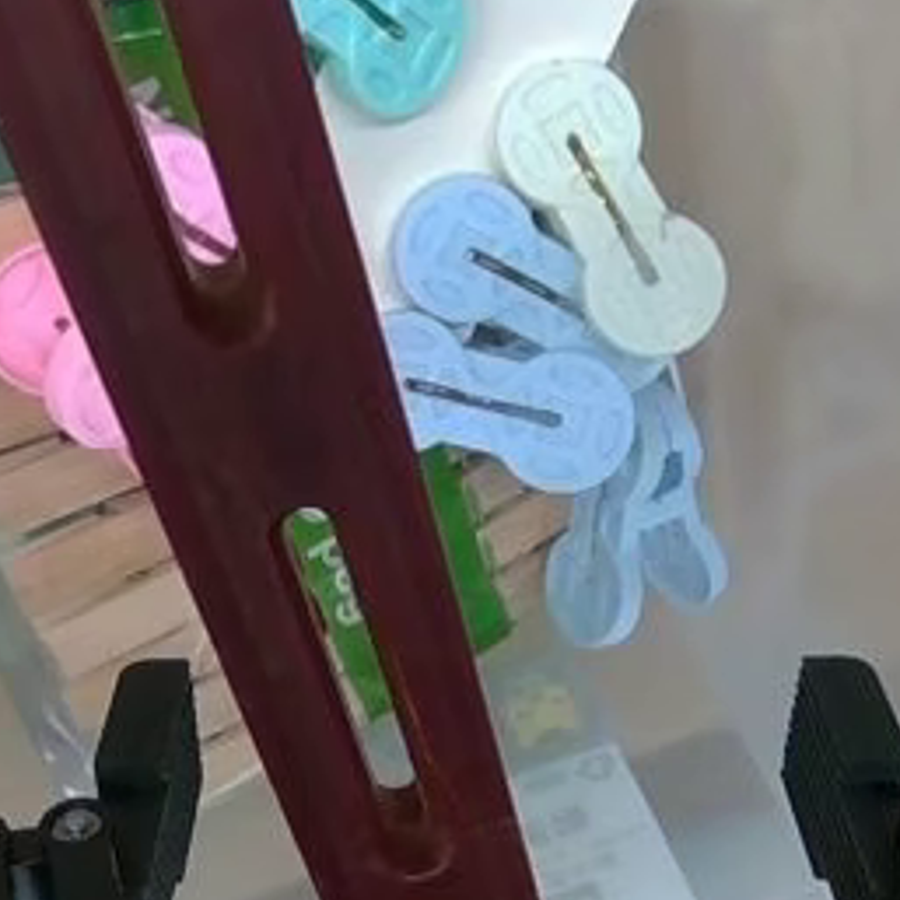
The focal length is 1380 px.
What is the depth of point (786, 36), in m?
0.259
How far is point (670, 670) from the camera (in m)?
0.345
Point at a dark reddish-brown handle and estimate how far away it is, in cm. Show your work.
Pixel: (246, 376)
Edges: (107, 387), (366, 280)
Span in the image = sqrt((366 - 107)^2 + (387 - 280)^2) = 280 px
True span: about 1.8 cm
Distance from the camera = focal length * true span / span in the image = 1380 * 1.8 / 280 = 8.9 cm
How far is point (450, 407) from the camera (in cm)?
24.0
